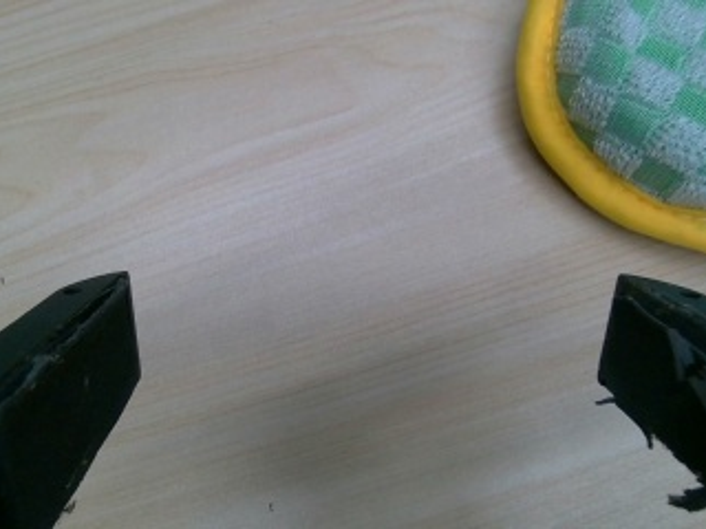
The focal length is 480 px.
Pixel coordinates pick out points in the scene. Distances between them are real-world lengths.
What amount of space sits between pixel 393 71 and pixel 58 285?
0.431 feet

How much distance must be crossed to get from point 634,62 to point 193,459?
161 millimetres

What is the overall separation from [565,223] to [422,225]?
43 millimetres

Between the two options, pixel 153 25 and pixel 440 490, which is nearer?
pixel 440 490

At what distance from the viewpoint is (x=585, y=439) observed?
0.432 ft

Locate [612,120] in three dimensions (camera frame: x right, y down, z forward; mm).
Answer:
(69, -39, 131)

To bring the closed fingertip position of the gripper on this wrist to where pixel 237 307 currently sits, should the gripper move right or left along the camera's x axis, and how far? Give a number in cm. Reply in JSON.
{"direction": "left", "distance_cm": 3.8}

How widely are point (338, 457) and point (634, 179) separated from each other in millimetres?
111

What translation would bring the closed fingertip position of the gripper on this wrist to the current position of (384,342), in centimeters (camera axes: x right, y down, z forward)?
(0.6, 1.5, 2.6)

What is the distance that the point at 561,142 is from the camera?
0.470 ft

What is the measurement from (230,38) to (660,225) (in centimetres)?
15.1

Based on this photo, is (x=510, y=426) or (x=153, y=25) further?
(x=153, y=25)

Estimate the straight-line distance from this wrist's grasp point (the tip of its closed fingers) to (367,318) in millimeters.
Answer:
29

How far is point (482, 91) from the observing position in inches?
6.34

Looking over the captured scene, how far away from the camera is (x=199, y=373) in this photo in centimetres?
13.9

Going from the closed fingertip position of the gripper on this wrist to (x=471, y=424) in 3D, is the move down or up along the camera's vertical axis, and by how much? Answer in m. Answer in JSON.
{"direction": "down", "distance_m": 0.036}

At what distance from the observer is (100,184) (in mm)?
157

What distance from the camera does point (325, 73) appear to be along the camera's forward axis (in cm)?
16.5

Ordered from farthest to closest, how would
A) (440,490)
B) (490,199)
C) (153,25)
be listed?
1. (153,25)
2. (490,199)
3. (440,490)

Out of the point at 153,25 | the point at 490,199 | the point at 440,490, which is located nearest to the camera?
the point at 440,490

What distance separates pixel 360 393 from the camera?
13.6 cm

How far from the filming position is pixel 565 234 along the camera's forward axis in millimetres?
147

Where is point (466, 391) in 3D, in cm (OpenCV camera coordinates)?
(3.1, 3.5, 13.6)

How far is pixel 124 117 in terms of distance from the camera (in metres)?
0.163

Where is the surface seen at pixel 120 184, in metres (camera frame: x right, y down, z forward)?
(-0.078, -0.027, 0.156)

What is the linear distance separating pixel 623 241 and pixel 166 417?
144 mm
